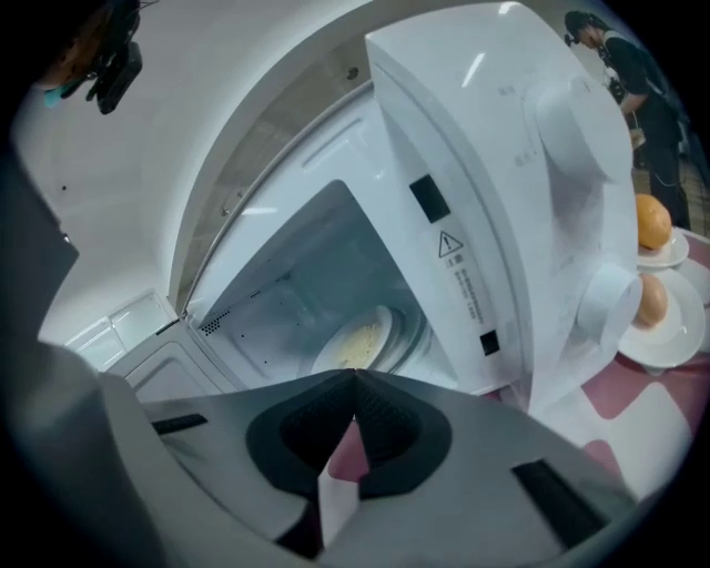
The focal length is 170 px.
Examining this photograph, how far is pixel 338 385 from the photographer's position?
85 millimetres

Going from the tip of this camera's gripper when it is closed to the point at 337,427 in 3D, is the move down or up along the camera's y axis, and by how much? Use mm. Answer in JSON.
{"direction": "down", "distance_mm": 36}

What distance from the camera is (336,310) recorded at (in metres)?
0.42

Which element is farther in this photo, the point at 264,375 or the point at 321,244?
the point at 321,244

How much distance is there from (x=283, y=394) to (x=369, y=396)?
0.156 feet

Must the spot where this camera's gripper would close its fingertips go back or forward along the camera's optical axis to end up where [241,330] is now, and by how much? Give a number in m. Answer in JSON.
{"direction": "forward", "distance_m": 0.150}

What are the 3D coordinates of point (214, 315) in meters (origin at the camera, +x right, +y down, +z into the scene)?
(-0.215, 0.052, 0.210)

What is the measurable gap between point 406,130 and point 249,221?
0.346ft

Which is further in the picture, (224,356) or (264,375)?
(264,375)

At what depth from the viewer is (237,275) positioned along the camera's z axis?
12.1cm

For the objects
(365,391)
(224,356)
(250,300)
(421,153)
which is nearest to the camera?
(421,153)

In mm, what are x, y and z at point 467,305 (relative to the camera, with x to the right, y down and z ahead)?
(66, 14, 87)

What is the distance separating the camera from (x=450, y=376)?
0.403 feet

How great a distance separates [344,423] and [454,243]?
12.5cm

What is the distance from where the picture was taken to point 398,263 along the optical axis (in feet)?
0.29

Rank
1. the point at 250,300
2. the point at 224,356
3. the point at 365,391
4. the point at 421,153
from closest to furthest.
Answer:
the point at 421,153 < the point at 365,391 < the point at 224,356 < the point at 250,300

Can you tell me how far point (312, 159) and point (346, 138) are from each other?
0.02 m

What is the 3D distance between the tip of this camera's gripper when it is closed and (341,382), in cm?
1.9

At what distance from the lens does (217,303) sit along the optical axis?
0.507 feet

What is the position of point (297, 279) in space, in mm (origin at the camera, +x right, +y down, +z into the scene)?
(-143, -8, 406)

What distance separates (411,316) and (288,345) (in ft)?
0.84

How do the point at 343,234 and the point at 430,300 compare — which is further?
the point at 343,234

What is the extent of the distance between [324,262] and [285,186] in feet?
0.95

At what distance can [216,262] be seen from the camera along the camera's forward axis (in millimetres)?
118

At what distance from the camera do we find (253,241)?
10.2cm

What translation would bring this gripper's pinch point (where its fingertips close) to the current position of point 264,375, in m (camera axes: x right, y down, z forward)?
(-0.147, 0.106, 0.136)

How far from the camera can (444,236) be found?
0.08 meters
